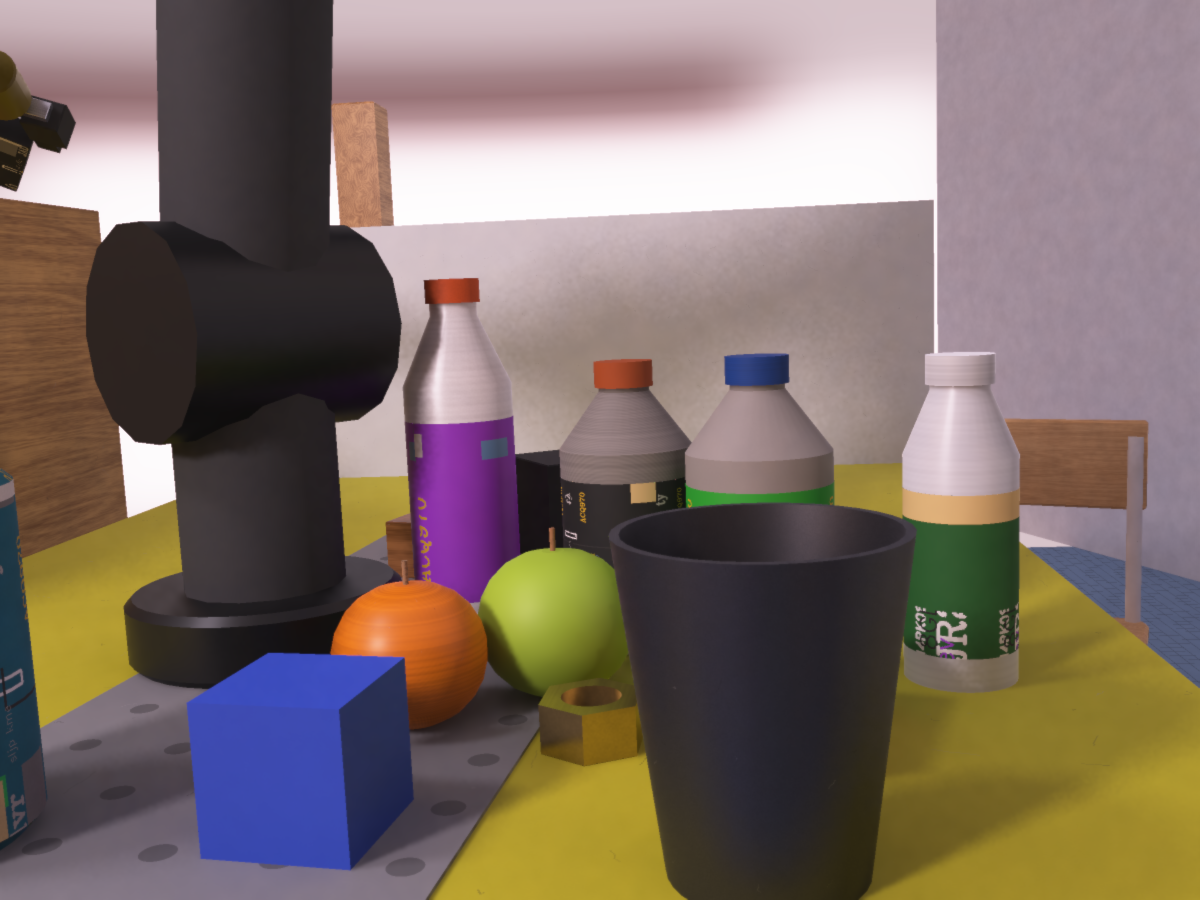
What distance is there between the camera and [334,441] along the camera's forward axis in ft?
2.00

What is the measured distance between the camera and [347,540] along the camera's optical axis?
90.3cm

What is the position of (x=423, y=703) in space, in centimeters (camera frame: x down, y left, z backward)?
(10.2, 7.1, -46.9)

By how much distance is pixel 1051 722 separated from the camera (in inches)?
18.66

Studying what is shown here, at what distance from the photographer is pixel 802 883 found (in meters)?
0.33

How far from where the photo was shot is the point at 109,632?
668 mm

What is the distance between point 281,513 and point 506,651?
5.87 inches

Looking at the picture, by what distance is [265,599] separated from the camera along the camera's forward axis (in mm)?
577

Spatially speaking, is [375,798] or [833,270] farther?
[833,270]

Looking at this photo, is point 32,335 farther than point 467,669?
Yes

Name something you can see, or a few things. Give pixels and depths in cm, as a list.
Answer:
- bottle (459, 447): 62.4 cm
- nut (590, 725): 44.8 cm

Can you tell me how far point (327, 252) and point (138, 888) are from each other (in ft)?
1.06

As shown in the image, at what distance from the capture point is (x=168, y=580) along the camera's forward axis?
63.0 centimetres

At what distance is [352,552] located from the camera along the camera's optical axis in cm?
85.8

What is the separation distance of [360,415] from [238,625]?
0.454 ft

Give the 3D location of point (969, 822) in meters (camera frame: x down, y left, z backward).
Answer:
(0.124, -0.123, -0.389)

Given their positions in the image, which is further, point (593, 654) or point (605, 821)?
point (593, 654)

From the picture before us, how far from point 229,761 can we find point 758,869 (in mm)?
171
